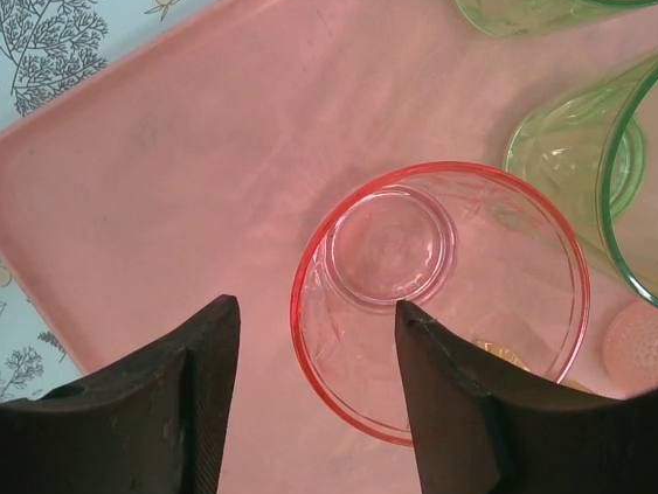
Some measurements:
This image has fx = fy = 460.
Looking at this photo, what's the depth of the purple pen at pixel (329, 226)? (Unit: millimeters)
purple pen not visible
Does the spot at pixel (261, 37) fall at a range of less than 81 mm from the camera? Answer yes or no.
no
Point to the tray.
(153, 144)
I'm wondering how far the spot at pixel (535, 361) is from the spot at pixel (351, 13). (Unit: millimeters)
187 mm
